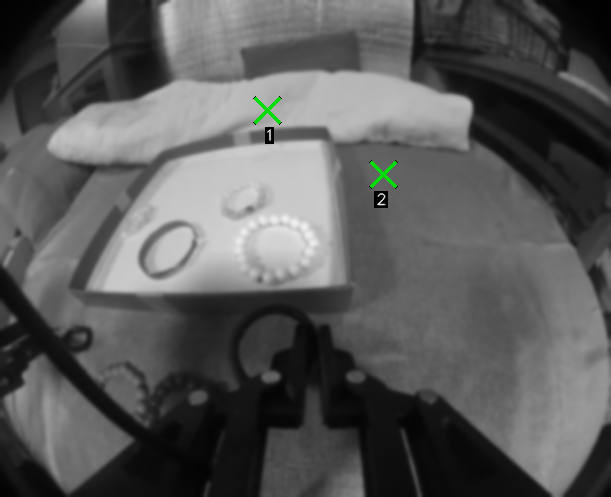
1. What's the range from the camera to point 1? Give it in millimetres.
About 303 mm.
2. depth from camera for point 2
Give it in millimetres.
About 256 mm.
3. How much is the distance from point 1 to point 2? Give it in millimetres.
About 212 mm.
